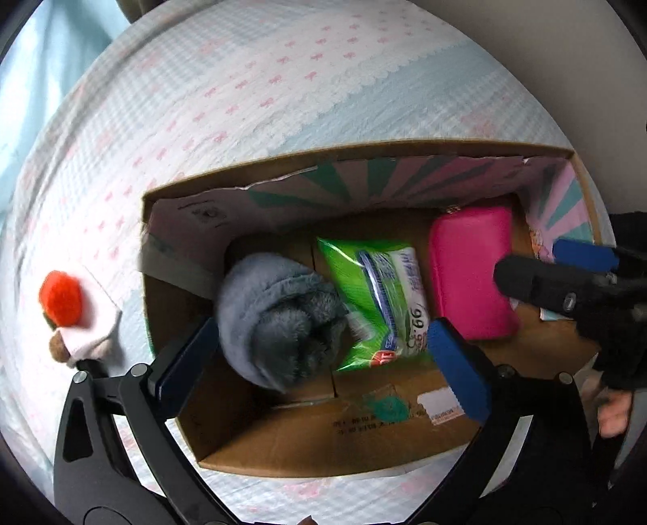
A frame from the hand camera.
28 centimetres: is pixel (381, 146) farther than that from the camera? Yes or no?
No
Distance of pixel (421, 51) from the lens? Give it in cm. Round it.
24 centimetres
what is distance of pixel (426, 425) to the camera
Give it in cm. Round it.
11 centimetres
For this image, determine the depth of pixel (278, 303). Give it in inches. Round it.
5 inches
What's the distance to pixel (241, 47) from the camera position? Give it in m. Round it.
0.25 metres
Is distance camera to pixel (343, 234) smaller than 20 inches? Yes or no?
Yes
